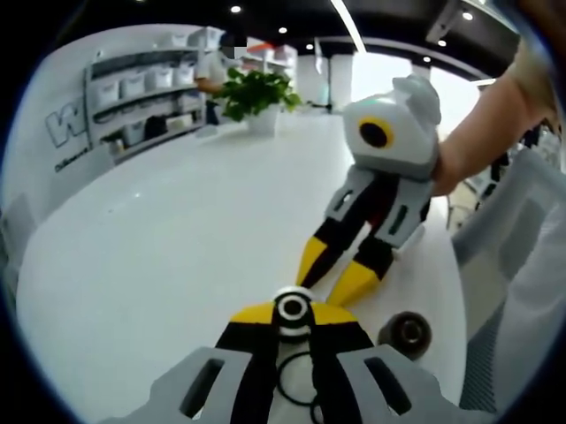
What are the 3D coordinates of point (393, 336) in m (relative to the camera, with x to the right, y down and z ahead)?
(0.073, 0.083, 0.097)

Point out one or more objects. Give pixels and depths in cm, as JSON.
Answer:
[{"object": "small metal wheel", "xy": [292, 306], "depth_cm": 12.1}]

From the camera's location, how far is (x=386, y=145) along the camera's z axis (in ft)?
0.352

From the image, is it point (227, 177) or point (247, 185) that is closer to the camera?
point (247, 185)

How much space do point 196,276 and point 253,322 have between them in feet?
0.369

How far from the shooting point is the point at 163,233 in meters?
0.218

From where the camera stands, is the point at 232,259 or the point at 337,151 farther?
the point at 337,151

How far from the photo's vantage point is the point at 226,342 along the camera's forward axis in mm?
65

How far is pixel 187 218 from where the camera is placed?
24.6 cm

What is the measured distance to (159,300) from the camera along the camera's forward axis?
0.451 ft

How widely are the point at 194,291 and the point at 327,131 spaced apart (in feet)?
2.636

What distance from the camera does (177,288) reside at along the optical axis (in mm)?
152

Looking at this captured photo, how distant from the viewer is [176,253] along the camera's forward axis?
19.1 cm

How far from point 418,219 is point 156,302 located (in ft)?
0.769

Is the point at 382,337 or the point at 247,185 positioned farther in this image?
the point at 247,185

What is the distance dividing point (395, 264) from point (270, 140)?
57.5cm

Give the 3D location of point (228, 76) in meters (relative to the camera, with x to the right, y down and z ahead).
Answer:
(-0.245, -0.574, 0.577)

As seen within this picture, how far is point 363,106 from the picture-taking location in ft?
0.339
